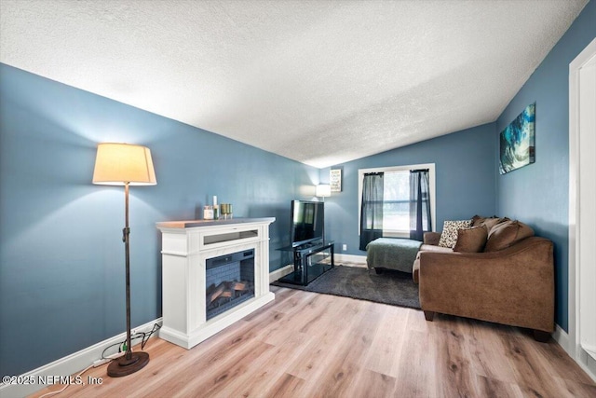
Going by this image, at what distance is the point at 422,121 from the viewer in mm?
3389

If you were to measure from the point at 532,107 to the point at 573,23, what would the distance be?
86 cm

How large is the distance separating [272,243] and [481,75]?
322 centimetres

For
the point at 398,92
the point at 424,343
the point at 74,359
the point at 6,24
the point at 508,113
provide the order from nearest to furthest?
the point at 6,24 → the point at 74,359 → the point at 424,343 → the point at 398,92 → the point at 508,113

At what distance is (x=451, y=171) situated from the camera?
4.22m

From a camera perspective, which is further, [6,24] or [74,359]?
[74,359]

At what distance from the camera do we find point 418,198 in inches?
172

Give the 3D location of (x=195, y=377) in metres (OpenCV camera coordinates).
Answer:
(-0.68, 1.18, 1.58)

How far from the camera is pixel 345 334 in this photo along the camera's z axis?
2.12m

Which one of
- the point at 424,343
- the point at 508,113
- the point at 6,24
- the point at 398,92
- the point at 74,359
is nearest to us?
the point at 6,24

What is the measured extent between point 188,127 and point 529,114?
11.6ft

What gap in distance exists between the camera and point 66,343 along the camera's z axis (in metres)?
1.62

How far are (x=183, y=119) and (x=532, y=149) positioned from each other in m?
3.51

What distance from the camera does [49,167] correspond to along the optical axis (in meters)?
1.57

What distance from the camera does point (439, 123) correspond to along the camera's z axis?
361cm

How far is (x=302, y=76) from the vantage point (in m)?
1.94

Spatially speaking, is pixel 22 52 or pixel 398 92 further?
pixel 398 92

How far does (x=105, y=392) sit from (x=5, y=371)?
55cm

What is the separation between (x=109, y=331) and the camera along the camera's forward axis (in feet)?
6.03

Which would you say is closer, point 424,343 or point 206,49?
point 206,49

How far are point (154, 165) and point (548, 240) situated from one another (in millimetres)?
3461

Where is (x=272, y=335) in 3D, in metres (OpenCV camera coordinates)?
(-0.23, 1.20, 2.11)

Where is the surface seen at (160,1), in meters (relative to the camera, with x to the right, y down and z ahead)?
(-0.67, -0.96, 1.16)
